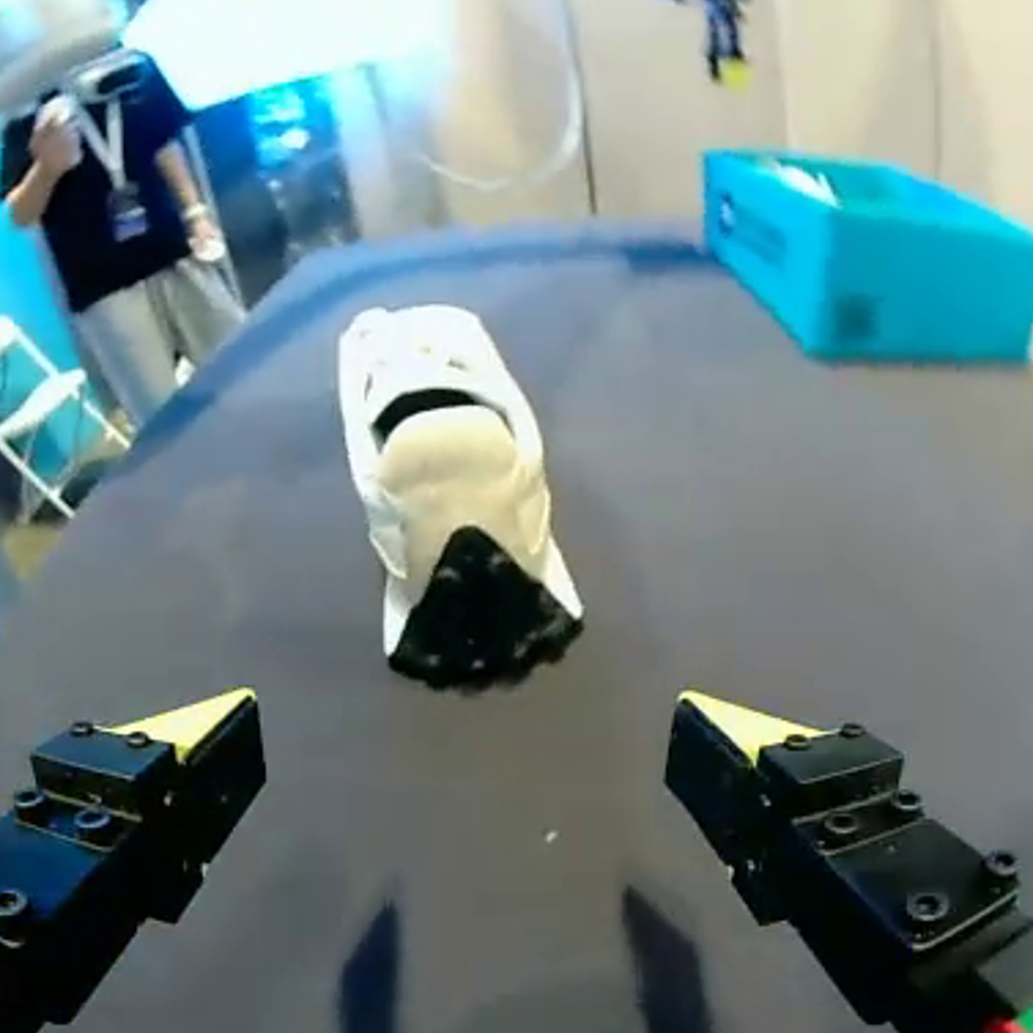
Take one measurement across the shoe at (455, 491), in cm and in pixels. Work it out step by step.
Physical size ≈ 7.1 cm
Edges: (366, 509), (543, 475)
Size in pixels = √((543 − 366)² + (509 − 475)²) = 180 px
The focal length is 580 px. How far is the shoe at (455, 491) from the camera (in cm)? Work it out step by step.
Distance = focal length × physical size ÷ size in pixels = 580 × 7.1 ÷ 180 = 22.9 cm
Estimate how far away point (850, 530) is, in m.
0.283
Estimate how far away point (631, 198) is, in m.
1.709
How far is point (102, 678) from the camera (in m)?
0.275
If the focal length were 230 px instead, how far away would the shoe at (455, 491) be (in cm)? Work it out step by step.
Distance = focal length × physical size ÷ size in pixels = 230 × 7.1 ÷ 180 = 9.1 cm
